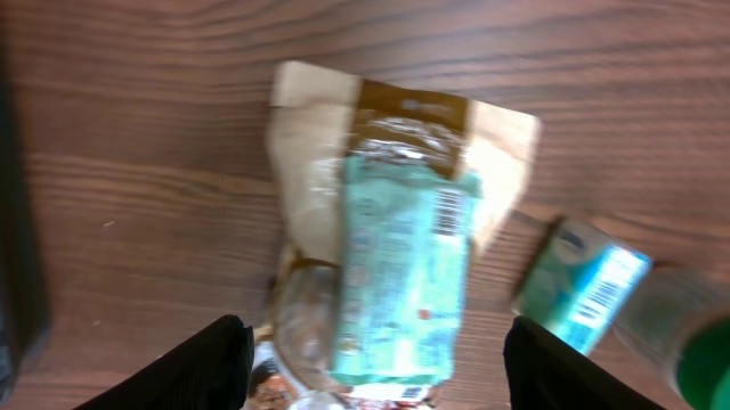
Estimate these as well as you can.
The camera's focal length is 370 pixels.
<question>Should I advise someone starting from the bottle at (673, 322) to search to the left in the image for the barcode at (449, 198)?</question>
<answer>Yes</answer>
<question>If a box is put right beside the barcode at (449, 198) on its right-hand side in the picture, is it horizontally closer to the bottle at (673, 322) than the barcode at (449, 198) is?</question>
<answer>Yes</answer>
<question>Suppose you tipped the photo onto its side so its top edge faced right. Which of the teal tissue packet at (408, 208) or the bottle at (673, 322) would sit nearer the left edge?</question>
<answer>The bottle</answer>
